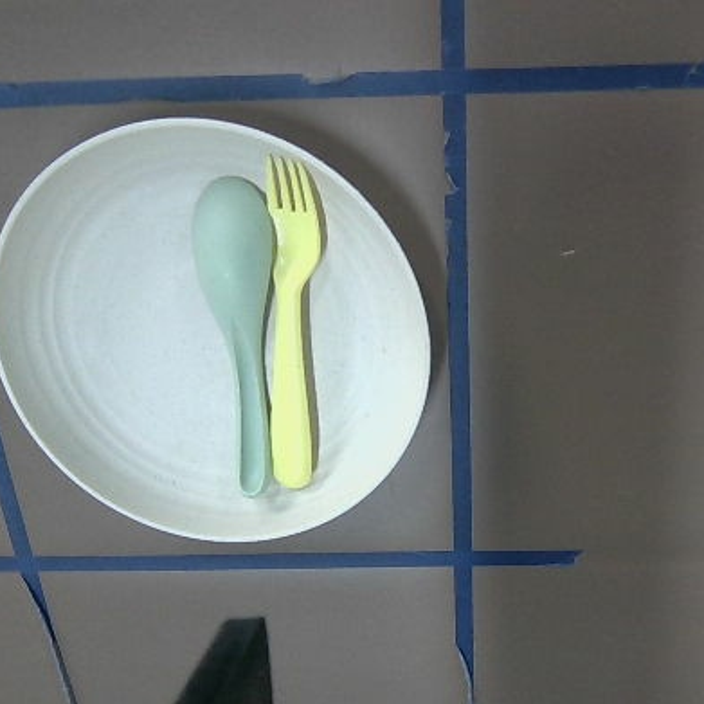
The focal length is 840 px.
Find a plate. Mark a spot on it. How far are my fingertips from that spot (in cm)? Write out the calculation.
Where the fingertips would meet: at (520, 633), depth ~ 15.9 cm
Plate: at (103, 361), depth ~ 40.4 cm
Forward = object depth - fingertip depth = 40.4 - 15.9 = 24.5 cm
Right of the fingertips ~ -18.2 cm
Down from the fingertips ~ -7.1 cm
Total distance = sqrt(forward**2 + right**2 + down**2) = sqrt(24.5**2 + (-18.2)**2 + (-7.1)**2) = 31.3 cm
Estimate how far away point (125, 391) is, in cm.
41.2
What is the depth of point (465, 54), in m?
0.354
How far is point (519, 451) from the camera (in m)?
0.429
